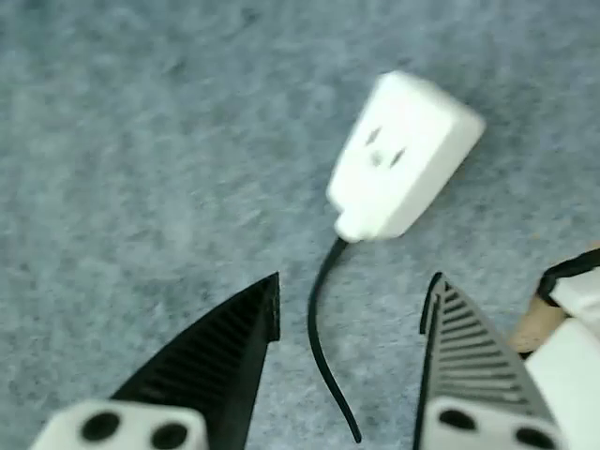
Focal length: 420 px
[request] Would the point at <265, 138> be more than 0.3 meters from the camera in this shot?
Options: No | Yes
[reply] No
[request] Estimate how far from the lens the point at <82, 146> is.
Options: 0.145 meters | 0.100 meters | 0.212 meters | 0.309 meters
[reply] 0.145 meters
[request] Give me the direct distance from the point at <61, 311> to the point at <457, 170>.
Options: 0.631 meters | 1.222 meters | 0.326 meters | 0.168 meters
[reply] 0.168 meters
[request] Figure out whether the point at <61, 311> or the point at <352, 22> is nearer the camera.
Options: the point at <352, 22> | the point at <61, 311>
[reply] the point at <352, 22>
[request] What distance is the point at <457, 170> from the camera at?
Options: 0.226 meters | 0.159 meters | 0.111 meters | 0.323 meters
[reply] 0.159 meters
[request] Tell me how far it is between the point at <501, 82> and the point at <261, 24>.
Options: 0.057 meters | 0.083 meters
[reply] 0.083 meters
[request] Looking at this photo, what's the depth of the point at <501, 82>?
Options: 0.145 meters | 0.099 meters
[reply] 0.145 meters
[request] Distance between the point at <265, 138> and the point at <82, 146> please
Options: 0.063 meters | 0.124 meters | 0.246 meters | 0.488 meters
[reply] 0.063 meters
